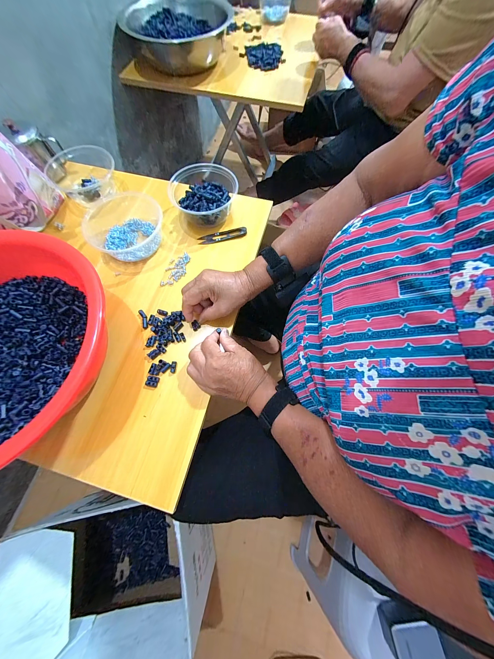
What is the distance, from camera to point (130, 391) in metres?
0.348

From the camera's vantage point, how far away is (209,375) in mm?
310

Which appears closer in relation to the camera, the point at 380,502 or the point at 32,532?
the point at 380,502

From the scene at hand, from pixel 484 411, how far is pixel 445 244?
109 mm

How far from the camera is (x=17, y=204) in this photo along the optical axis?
36.8cm

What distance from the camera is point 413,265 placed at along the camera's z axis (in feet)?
0.533

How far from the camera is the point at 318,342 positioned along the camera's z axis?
0.244 meters

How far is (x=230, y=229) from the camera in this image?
457mm

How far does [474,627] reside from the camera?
13.5cm

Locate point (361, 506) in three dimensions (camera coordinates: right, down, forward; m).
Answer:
(0.107, 0.164, 0.202)

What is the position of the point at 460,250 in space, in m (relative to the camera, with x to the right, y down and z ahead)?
(0.139, -0.052, 0.141)

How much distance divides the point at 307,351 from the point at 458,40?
2.648 feet

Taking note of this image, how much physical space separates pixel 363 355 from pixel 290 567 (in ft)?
2.700

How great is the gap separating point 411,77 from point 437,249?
29.48 inches

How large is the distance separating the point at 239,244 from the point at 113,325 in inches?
11.56

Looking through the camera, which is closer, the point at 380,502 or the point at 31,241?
the point at 380,502

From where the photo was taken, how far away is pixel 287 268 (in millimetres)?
340

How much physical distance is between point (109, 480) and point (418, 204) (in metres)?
0.479

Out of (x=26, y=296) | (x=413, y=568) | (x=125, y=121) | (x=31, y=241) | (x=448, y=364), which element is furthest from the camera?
(x=125, y=121)

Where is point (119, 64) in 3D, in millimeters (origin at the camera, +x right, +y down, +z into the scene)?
(-373, -773, 631)

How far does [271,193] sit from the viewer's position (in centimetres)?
94.3

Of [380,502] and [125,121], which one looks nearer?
[380,502]

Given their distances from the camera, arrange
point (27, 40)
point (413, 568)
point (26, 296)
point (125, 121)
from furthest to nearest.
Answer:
point (125, 121) → point (27, 40) → point (26, 296) → point (413, 568)
